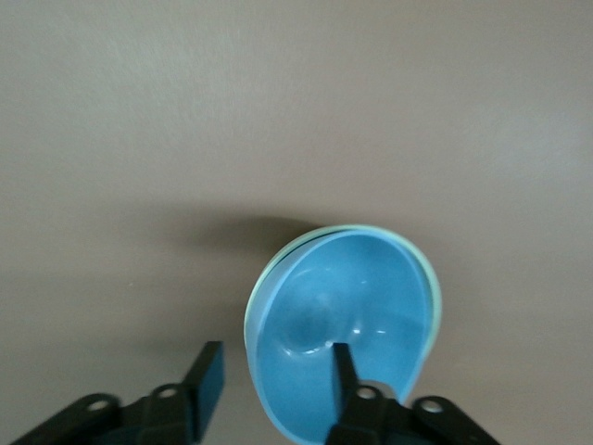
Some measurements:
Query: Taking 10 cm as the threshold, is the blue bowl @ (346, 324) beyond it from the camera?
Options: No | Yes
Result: Yes
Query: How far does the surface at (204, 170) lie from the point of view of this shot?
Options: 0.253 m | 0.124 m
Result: 0.253 m
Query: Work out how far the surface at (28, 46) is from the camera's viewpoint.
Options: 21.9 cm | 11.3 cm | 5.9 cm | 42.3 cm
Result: 21.9 cm
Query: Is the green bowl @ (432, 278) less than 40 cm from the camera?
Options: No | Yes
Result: Yes
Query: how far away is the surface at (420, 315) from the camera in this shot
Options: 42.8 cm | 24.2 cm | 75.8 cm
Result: 24.2 cm
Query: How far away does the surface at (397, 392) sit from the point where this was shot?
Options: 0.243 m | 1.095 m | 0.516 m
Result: 0.243 m
